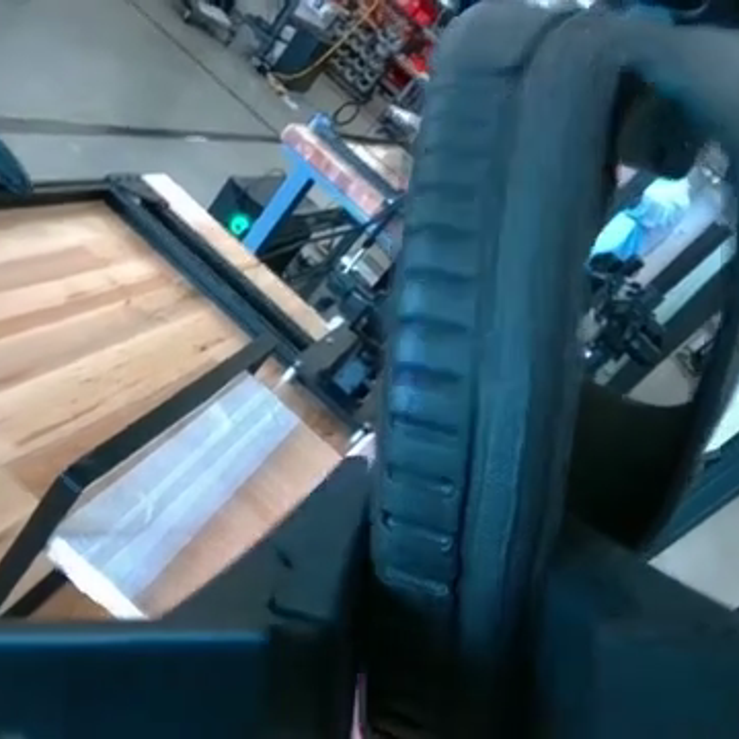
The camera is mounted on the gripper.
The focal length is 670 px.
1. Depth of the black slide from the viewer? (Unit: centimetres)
Close to 7.1 cm.
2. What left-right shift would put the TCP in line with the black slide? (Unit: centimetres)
Close to 0.9 cm right.
